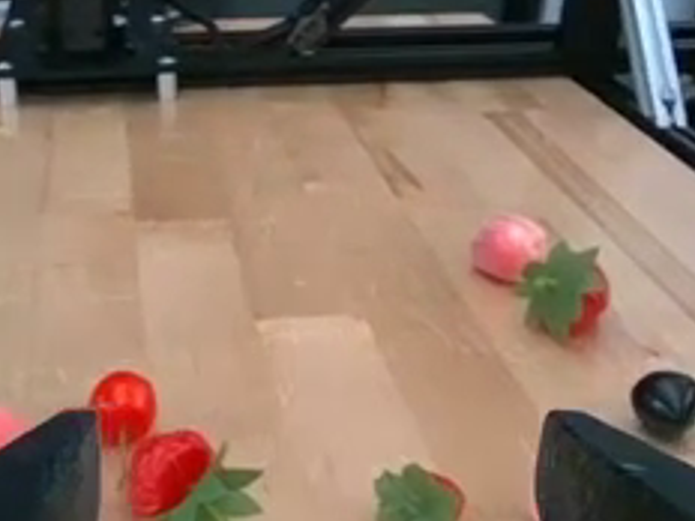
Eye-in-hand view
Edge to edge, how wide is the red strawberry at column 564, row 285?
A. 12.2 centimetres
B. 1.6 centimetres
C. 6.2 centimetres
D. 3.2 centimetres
D. 3.2 centimetres
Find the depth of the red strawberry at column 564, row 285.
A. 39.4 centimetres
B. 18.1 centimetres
A. 39.4 centimetres
